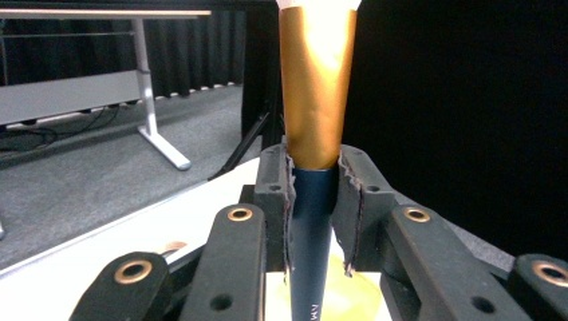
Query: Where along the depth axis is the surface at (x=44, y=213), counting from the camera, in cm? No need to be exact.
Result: Around 116 cm.
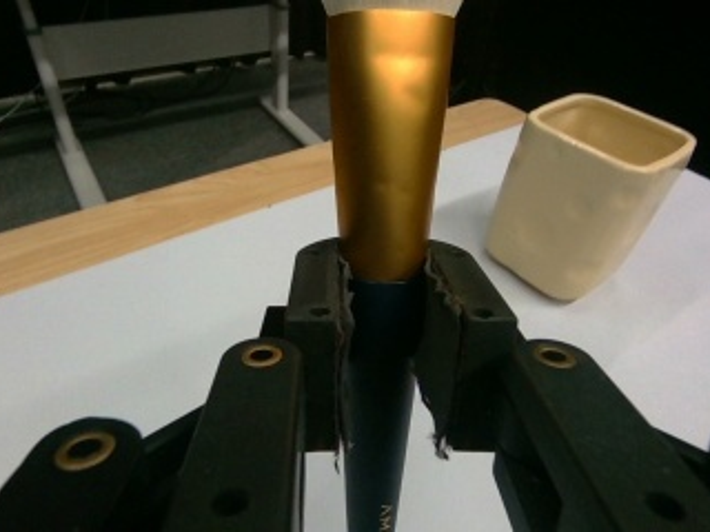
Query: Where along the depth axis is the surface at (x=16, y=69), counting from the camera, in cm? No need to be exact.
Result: Around 174 cm.
